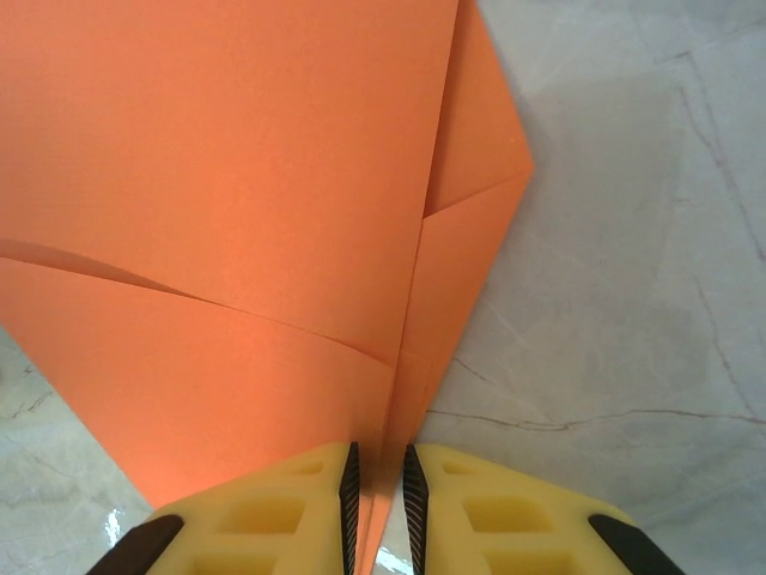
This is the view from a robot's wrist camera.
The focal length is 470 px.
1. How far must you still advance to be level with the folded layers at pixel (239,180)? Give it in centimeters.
approx. 1.8 cm
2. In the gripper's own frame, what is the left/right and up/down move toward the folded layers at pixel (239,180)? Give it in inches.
1.1 in left, then 2.1 in up
